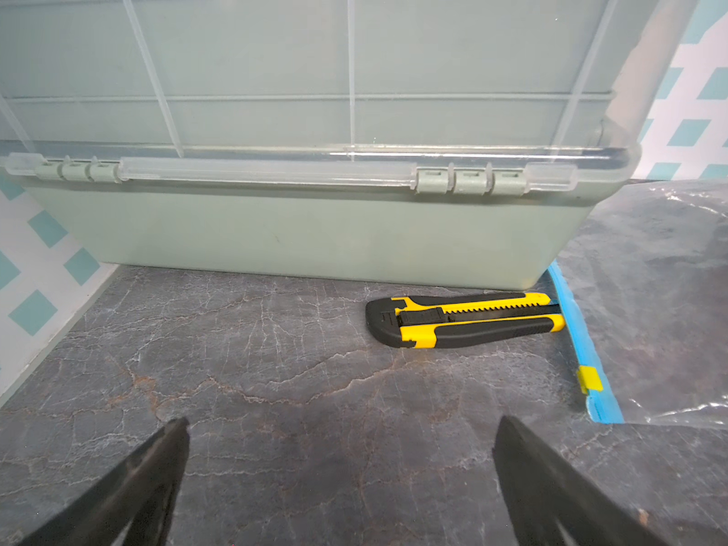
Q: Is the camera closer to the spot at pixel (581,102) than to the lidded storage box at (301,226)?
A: Yes.
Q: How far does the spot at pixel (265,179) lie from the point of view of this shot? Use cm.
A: 17.2cm.
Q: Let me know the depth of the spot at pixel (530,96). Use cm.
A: 15.1cm.
